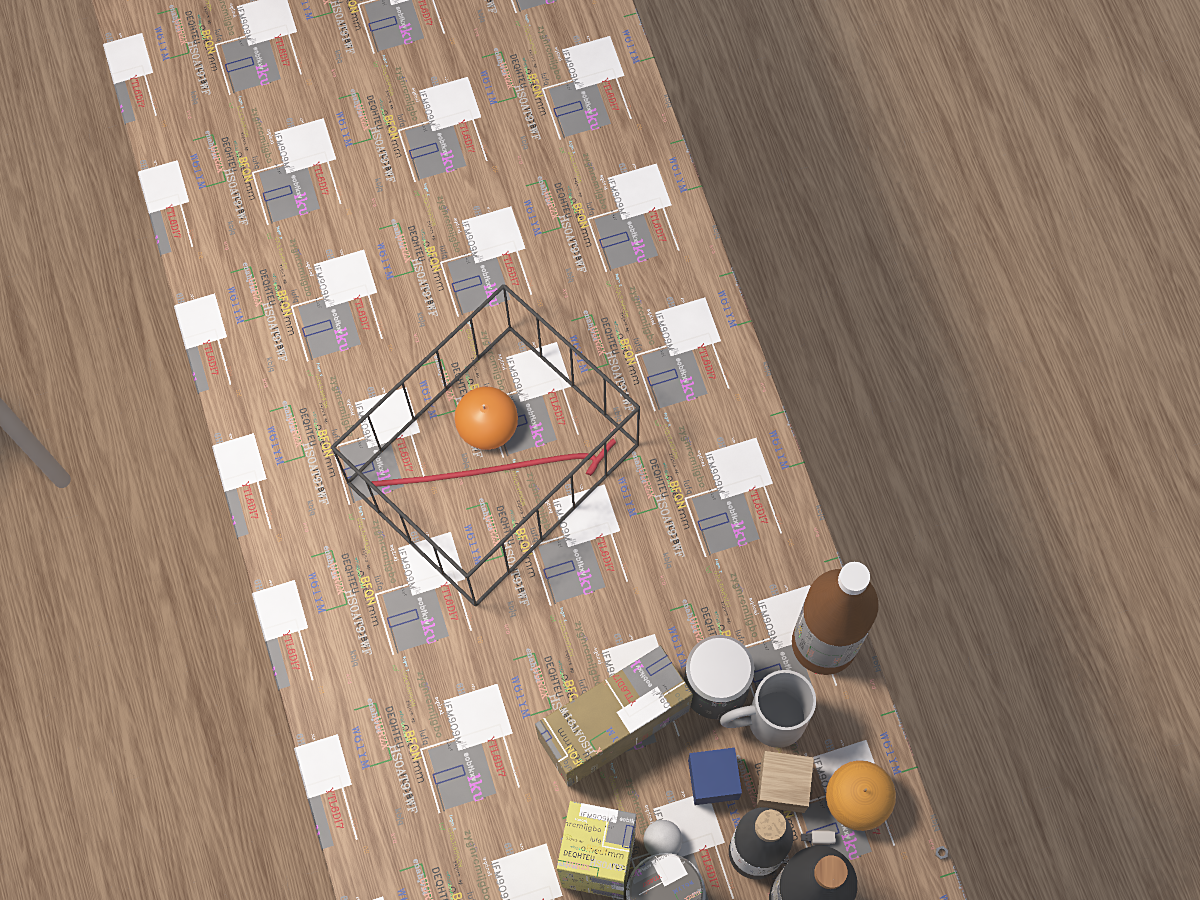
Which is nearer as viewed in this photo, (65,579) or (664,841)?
(664,841)

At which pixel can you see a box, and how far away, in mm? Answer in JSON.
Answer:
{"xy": [614, 716], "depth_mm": 2114}

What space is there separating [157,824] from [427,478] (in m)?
1.034

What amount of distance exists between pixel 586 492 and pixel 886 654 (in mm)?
976

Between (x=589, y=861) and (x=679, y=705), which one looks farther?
(x=679, y=705)

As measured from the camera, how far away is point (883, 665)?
309.7cm

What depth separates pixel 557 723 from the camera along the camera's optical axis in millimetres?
2112

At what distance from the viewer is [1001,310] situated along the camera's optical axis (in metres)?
3.284

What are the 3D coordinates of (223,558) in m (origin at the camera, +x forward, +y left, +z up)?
(3.162, 0.608, -0.175)

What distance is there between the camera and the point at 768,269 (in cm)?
331.1

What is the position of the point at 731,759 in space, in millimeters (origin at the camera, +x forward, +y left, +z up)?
(2147, -144, -339)

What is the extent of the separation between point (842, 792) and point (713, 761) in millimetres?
144

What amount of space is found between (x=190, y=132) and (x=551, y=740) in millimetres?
912

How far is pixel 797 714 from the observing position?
7.245ft

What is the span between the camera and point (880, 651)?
3.104 m

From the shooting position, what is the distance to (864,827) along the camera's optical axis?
2.127 metres

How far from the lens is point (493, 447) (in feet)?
7.484
